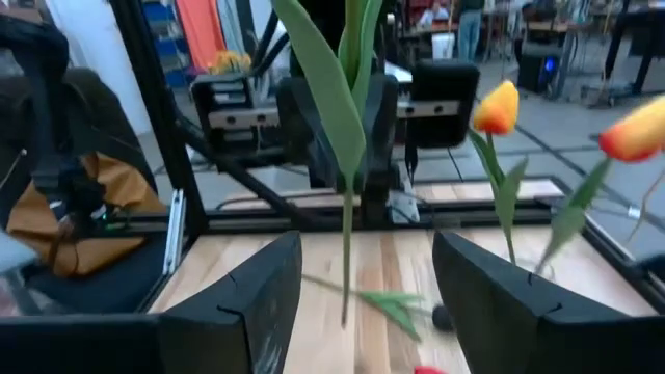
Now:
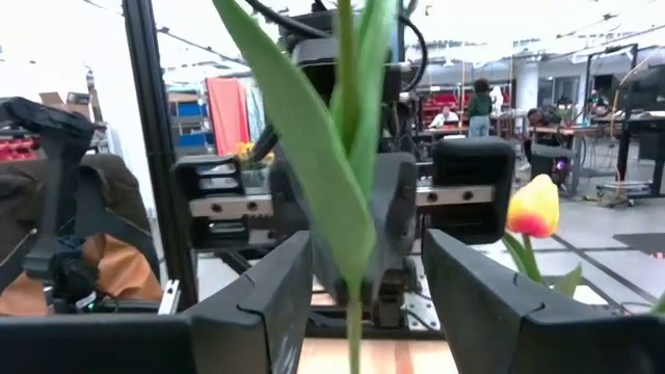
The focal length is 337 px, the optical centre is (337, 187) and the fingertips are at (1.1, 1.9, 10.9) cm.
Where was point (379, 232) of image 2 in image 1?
[368, 141]
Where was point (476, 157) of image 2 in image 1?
[446, 78]
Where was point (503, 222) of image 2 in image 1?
[467, 128]
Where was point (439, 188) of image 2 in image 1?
[415, 103]
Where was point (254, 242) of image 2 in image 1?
[261, 149]
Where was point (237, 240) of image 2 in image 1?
[247, 147]
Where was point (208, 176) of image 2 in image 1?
[222, 92]
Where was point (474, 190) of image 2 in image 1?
[444, 105]
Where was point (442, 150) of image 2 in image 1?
[418, 71]
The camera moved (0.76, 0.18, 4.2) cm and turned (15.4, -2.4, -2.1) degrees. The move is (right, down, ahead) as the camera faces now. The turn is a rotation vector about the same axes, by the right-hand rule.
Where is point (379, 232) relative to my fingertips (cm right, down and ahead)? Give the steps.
Match in image 1: (368, 141)
Lens distortion: small
With the camera's turn undone = (368, 141) rotated by (-15.4, 2.4, 2.1) degrees = (382, 234)
Parallax in x = 382 - 379 = 3 px, too small to triangulate
Depth ≈ 14.5 cm
Right of the camera = (x - centre x) * depth / focal length = (379 - 337) * 14.5 / 337 = 1.8 cm
Down from the camera = (y - centre y) * depth / focal length = (232 - 187) * 14.5 / 337 = 1.9 cm
From the fingertips = (right, down, depth) - fingertips = (1.8, 1.9, 14.5) - (1.1, 1.9, 10.9) = (0.7, 0.0, 3.6) cm
Between the fingers? no
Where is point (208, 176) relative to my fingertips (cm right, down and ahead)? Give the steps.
Match in image 1: (222, 92)
Lens distortion: small
With the camera's turn undone = (222, 92) rotated by (-15.4, 2.4, 2.1) degrees = (243, 182)
Parallax in x = 243 - 208 = 35 px
Pixels from centre = 243 - 337 = -94 px
Depth = (focal length * move right - pixels from centre * move ahead) / parallax = (337 * 0.76 - (-94) * 4.2) / 35 = (256.12 - (-394.8)) / 35 = 650.92 / 35 = 18.6 cm
Right of the camera = (x - centre x) * depth / focal length = (208 - 337) * 18.6 / 337 = -7.1 cm
Down from the camera = (y - centre y) * depth / focal length = (176 - 187) * 18.6 / 337 = -0.6 cm
From the fingertips = (right, down, depth) - fingertips = (-7.1, -0.6, 18.6) - (1.1, 1.9, 10.9) = (-8.2, -2.5, 7.7) cm
Between the fingers? no
